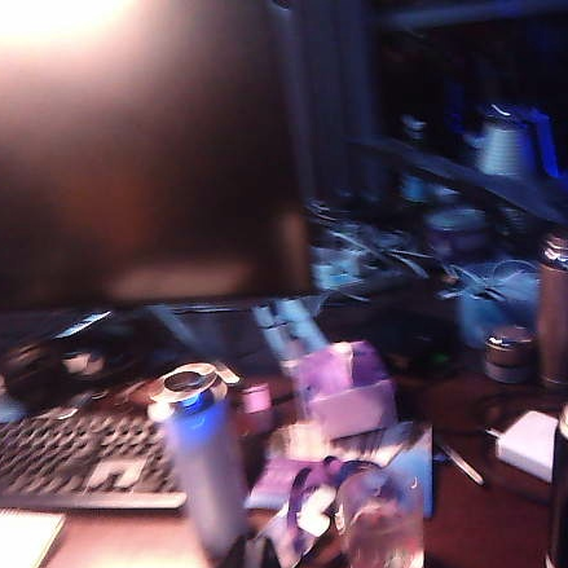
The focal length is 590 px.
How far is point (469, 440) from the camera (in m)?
0.727
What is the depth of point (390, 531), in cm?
51.0
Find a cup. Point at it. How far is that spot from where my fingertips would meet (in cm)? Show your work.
Where the fingertips would meet: pixel (252, 547), depth: about 9.5 cm
Cup: pixel (381, 501), depth: about 54.8 cm
Ahead = object depth - fingertip depth = 54.8 - 9.5 = 45.3 cm
Right of the fingertips: about 7.5 cm
Down from the fingertips: about 13.8 cm
Distance = sqrt(ahead^2 + right^2 + down^2) = sqrt(45.3^2 + 7.5^2 + 13.8^2) = 47.9 cm
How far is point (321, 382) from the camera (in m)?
0.747
